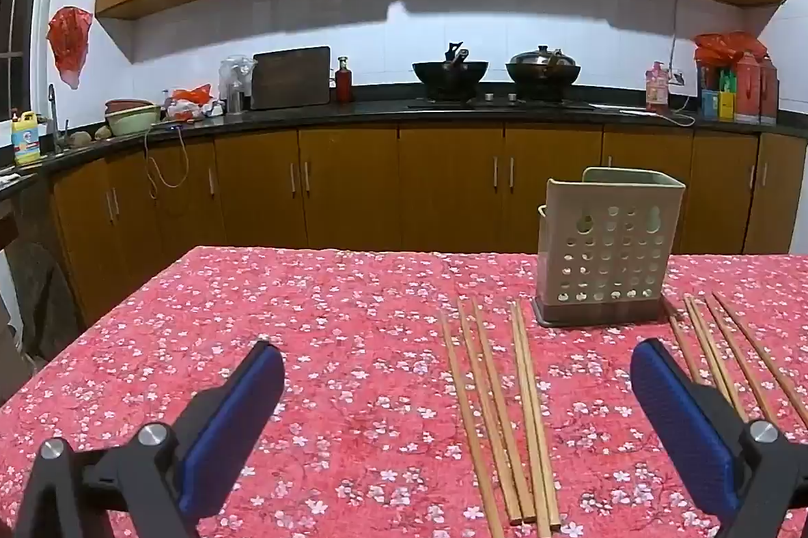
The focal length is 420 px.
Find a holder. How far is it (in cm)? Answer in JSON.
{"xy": [608, 247], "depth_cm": 36.9}
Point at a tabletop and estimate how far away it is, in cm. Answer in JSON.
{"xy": [324, 302], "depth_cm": 43.6}
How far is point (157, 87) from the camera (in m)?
1.88
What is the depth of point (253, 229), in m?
1.56
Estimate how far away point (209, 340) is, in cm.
34.7
